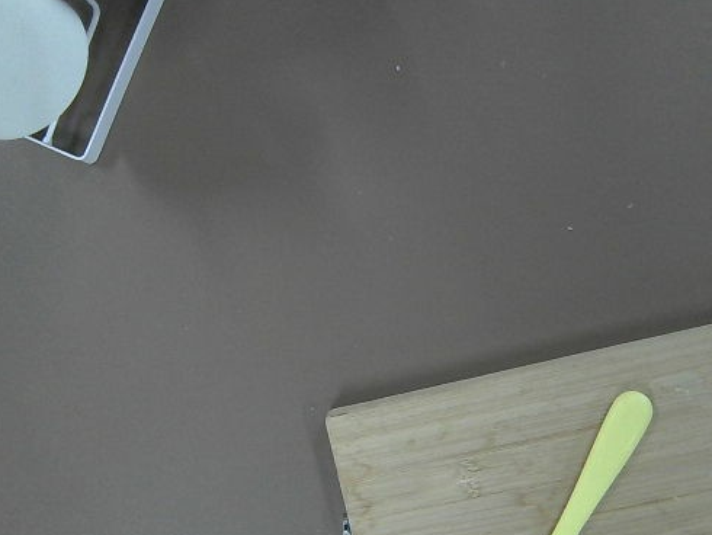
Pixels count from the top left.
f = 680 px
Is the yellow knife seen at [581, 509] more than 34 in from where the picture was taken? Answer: no
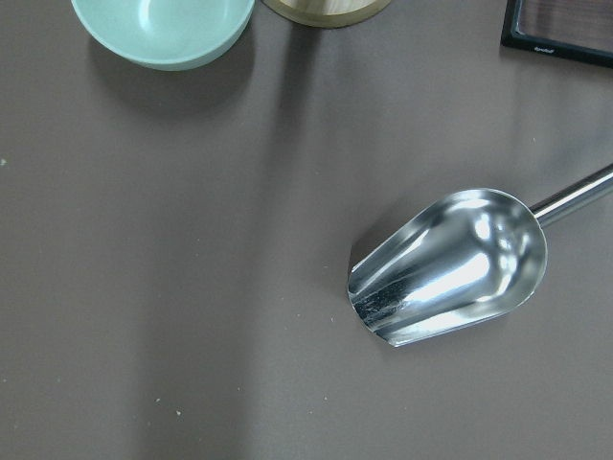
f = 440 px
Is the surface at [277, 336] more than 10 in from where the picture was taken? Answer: yes
